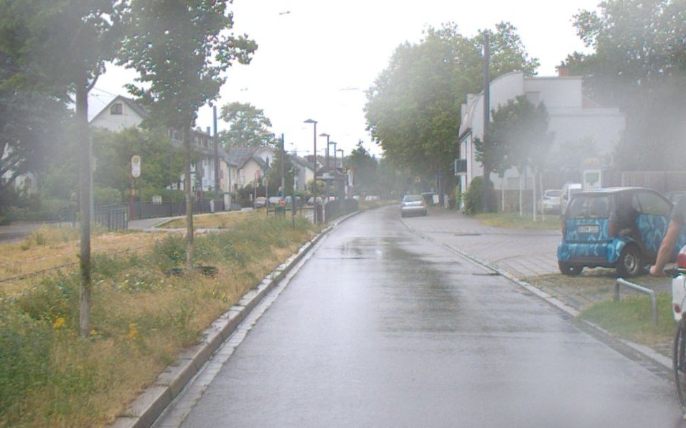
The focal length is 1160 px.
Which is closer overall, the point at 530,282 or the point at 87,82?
the point at 87,82

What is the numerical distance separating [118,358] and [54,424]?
2.33 meters

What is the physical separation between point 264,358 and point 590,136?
218 feet

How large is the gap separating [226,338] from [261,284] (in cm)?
547

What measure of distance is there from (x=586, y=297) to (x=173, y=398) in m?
9.61

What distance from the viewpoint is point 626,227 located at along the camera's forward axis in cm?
2049

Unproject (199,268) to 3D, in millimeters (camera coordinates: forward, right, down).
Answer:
(17502, -2153, 785)

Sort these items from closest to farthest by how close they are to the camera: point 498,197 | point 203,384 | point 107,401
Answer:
point 107,401, point 203,384, point 498,197

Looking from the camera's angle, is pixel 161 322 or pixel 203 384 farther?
pixel 161 322

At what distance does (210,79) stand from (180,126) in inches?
35.1

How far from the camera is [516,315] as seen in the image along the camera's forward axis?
14.6 meters

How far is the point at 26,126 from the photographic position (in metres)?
67.1

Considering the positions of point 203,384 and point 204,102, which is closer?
point 203,384

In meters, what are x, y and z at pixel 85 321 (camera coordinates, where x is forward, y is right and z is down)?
(11.03, -2.44, 0.97)

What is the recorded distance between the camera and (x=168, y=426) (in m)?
7.86

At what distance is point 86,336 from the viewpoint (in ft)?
34.8

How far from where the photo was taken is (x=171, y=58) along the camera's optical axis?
17633mm

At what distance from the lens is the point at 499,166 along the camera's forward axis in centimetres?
7150

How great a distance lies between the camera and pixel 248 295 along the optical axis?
15634 millimetres

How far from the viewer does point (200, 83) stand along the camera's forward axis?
17.5 m

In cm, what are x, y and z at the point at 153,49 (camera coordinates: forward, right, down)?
(1762, -286, -237)

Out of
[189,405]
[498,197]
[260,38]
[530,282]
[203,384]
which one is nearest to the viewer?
[189,405]

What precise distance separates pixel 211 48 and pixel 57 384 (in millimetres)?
10654
